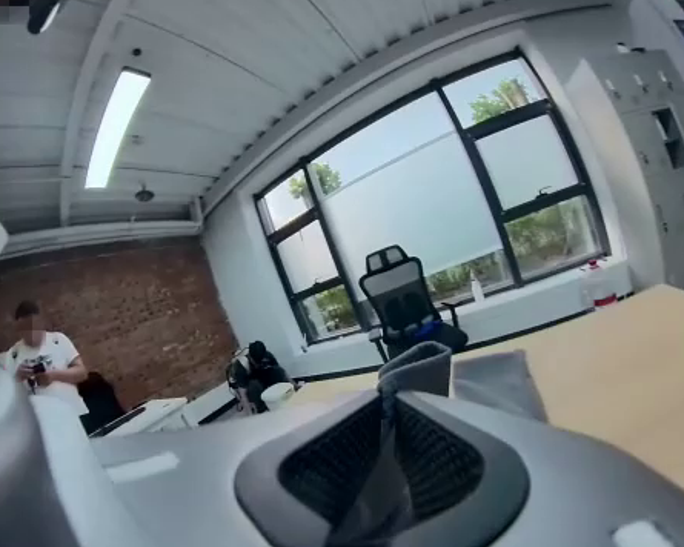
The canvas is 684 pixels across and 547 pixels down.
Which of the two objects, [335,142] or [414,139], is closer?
[414,139]

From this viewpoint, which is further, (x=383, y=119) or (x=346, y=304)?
(x=346, y=304)

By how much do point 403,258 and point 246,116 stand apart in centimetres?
204.9

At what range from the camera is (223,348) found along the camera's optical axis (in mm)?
3165

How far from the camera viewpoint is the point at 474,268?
190.5 cm

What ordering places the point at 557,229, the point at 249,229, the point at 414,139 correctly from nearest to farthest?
the point at 557,229 < the point at 414,139 < the point at 249,229

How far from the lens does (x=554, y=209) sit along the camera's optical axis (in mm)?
1441

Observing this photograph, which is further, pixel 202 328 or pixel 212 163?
pixel 202 328

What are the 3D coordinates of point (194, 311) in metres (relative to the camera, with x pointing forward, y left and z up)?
(3.027, 2.044, -0.497)

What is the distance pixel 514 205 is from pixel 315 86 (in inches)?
85.23

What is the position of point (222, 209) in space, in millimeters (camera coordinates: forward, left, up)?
(3098, 1674, 869)

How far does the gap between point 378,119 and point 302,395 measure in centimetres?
250.2

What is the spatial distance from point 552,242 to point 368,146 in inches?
80.63

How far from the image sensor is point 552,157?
1358 millimetres

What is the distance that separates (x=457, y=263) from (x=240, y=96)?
2.503 m

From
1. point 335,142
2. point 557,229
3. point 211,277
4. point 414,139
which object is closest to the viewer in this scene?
point 557,229

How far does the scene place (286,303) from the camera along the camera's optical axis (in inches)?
117.64

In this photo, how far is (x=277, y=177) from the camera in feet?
9.440

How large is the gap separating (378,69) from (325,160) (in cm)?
113.9

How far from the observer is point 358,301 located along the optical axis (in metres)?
2.558

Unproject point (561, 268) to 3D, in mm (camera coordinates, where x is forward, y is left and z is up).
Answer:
(1455, -1895, 60)

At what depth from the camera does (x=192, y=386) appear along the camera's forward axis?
2.643m

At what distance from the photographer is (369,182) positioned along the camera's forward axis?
2323mm
